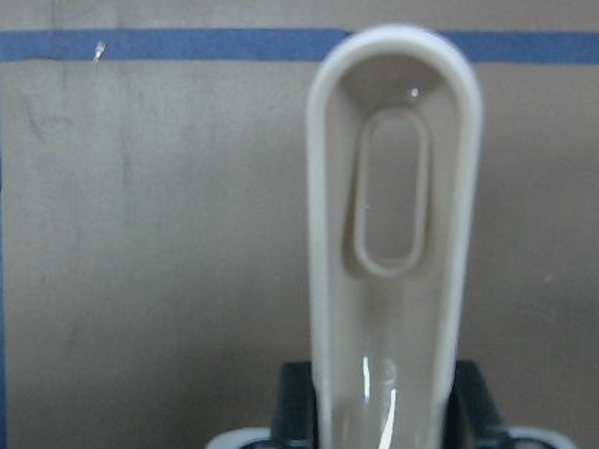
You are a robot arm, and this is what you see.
**The spot at pixel 182,217 is how far from the camera? Roughly is fine.**
Depth: 22 centimeters.

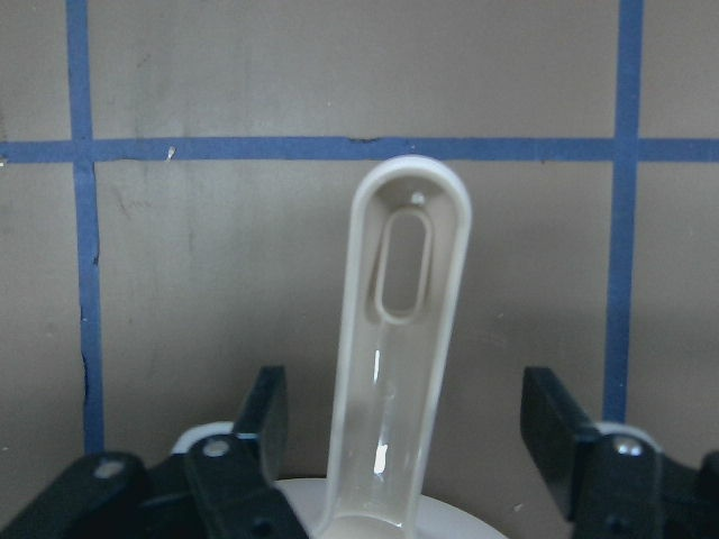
**The spot at pixel 481,472 is how far from the camera? Roughly is fine.**
Depth: 22 centimeters.

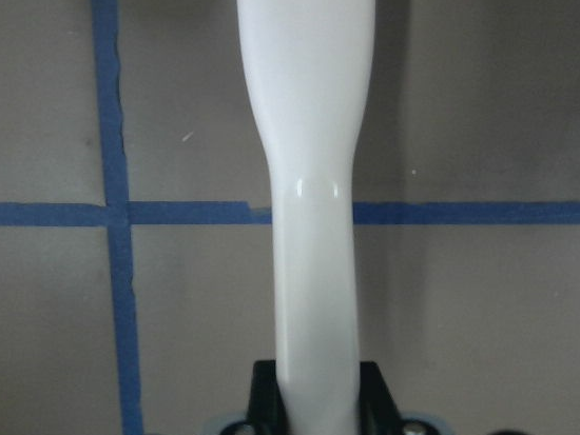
**The spot at pixel 45,160 is how far from the camera? Roughly is fine.**
Depth: 20 centimeters.

